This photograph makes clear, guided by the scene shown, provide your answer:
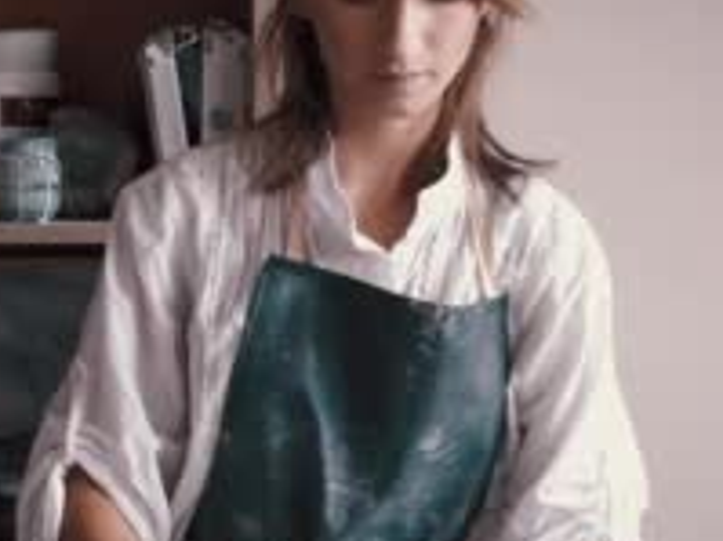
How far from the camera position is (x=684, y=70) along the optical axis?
2381 mm

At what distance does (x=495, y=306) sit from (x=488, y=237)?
0.20ft

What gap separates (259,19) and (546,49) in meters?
0.43

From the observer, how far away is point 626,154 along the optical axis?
7.84 ft

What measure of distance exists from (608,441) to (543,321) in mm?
114

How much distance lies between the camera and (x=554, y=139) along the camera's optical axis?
7.82 ft

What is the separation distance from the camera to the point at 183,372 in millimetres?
1603

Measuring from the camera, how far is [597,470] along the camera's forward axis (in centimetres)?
156

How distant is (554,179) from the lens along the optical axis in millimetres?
2389

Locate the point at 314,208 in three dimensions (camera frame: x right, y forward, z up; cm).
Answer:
(-4, 161, 5)

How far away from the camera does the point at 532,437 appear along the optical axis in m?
1.58

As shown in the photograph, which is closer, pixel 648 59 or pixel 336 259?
pixel 336 259

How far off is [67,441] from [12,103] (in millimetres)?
794

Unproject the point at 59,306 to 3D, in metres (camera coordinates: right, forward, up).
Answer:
(-0.38, 2.36, -0.05)

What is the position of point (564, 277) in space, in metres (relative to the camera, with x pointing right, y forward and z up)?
(0.17, 1.61, -0.01)

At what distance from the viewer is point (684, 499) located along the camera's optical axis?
2431 mm

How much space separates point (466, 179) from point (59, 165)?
70cm

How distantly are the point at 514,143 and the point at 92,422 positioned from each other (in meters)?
0.97

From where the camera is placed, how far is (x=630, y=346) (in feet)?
7.91
